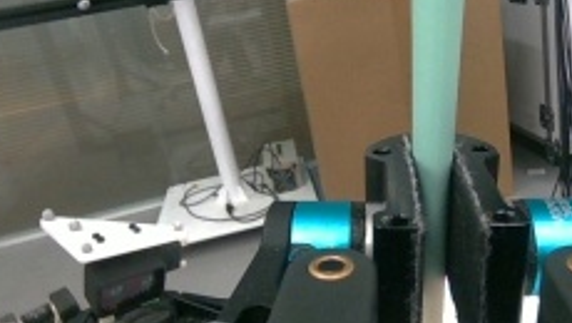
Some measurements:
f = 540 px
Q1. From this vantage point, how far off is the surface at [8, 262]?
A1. 2.74 m

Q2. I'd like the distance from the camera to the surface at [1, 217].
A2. 2.81 m

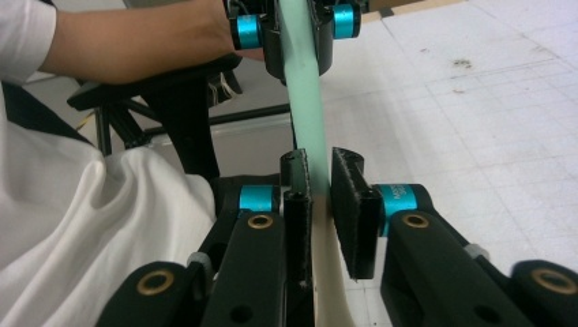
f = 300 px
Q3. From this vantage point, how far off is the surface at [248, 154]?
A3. 1.28 m

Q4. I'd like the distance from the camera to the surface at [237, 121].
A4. 1.46 m

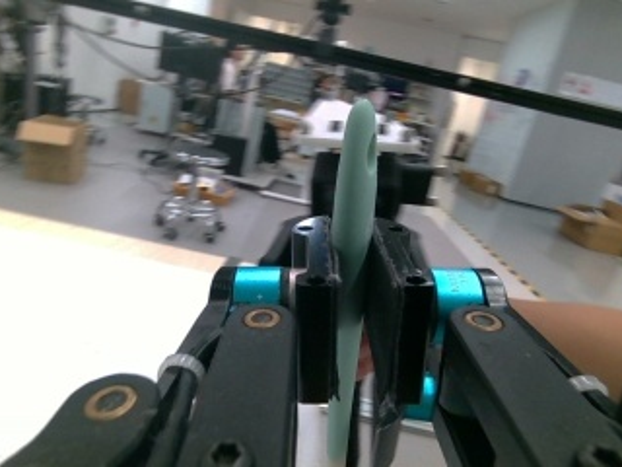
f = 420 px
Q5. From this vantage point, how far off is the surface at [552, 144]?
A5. 4.69 m

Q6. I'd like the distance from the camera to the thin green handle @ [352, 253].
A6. 0.10 m

